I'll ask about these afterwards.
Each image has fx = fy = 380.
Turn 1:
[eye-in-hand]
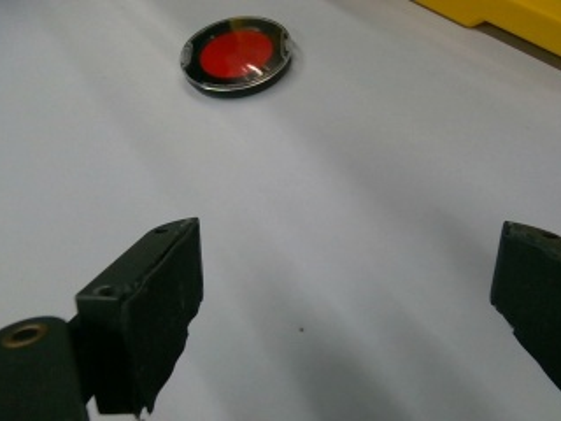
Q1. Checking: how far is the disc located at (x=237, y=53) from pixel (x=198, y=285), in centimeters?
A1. Straight line: 15.7 cm.

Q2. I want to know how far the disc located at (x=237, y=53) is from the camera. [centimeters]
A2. That's 21.0 cm.

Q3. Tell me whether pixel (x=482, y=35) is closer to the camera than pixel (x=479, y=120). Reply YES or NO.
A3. NO

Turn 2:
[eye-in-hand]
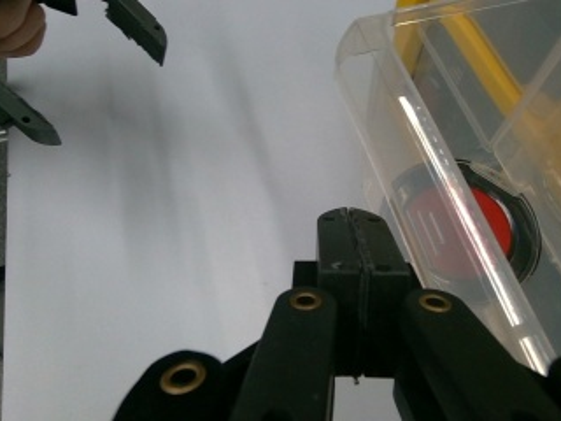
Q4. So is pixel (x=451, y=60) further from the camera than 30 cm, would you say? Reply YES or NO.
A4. NO

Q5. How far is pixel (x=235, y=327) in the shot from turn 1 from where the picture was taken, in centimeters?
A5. Close to 13.8 cm.

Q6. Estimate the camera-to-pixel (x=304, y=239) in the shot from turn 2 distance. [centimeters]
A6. The depth is 28.3 cm.

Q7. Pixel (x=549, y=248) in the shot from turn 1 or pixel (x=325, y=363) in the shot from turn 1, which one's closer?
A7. Pixel (x=549, y=248) in the shot from turn 1, it seems.

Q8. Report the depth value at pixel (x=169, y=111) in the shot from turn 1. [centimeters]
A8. Depth: 20.5 cm.

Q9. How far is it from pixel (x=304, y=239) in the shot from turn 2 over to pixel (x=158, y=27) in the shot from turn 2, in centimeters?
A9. approx 16.5 cm

